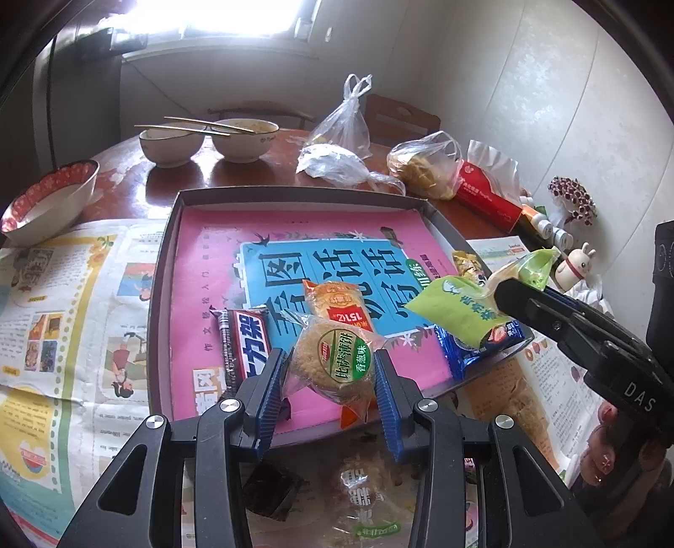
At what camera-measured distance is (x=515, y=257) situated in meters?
0.379

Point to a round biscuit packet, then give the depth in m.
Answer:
[337, 363], 0.111 m

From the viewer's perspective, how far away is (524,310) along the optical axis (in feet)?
0.340

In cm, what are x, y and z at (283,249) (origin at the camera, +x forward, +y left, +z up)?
(23.0, 4.4, 3.5)

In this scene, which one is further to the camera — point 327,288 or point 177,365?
point 327,288

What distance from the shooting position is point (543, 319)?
0.306 ft

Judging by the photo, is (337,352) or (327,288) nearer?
(337,352)

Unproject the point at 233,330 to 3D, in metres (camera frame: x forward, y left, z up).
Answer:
(0.145, 0.058, -0.024)

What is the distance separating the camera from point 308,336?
0.115 meters

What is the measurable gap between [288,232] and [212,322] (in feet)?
0.395

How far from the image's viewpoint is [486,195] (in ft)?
1.472

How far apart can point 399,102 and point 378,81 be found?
7.87 inches

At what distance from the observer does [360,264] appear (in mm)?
242

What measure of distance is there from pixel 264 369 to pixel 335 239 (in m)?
0.180

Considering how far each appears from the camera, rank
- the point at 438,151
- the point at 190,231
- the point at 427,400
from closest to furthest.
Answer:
the point at 427,400
the point at 190,231
the point at 438,151

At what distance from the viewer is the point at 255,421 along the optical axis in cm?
7.3

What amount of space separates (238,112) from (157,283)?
116.1cm

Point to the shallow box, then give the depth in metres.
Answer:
(295,194), 0.263 metres

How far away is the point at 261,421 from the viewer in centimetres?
7.4
